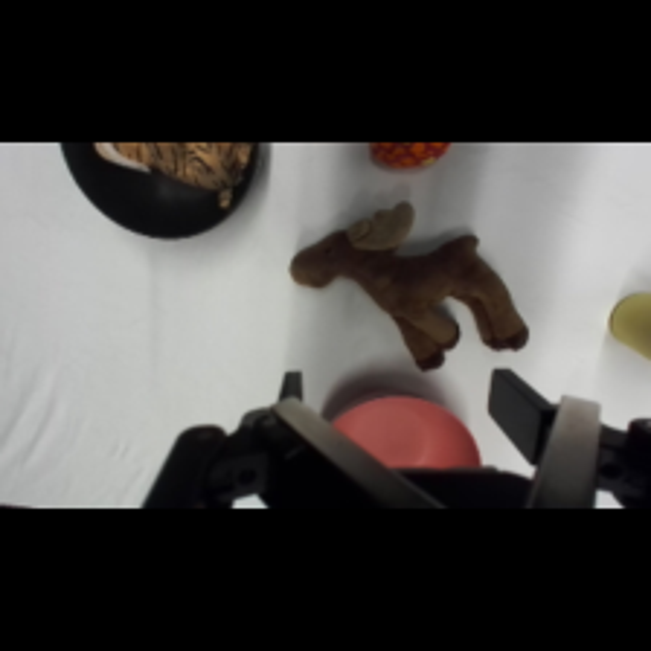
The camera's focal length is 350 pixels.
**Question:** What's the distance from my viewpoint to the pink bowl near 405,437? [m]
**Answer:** 0.42

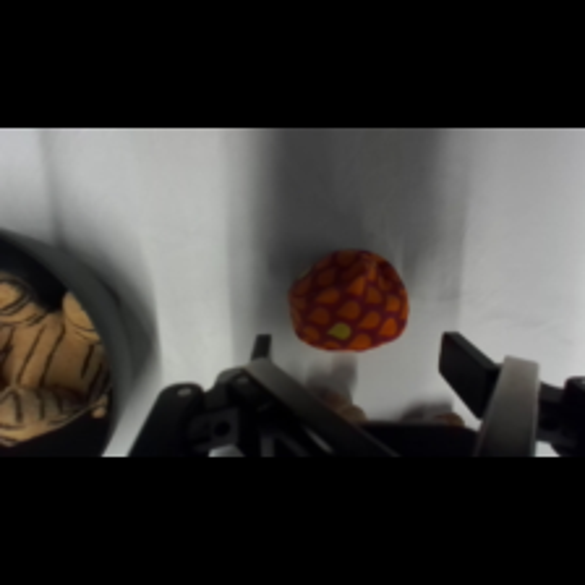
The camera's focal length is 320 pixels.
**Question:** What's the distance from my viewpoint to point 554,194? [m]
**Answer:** 0.20

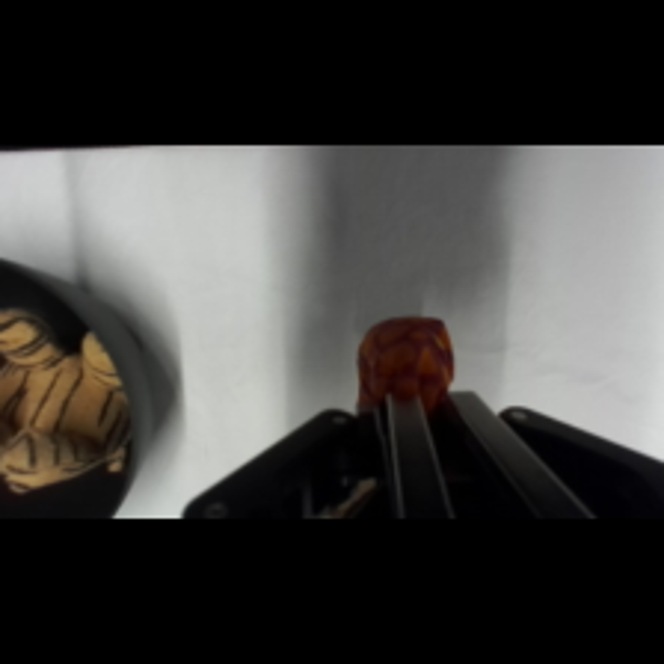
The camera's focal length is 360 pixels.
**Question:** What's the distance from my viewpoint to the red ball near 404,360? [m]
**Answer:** 0.13

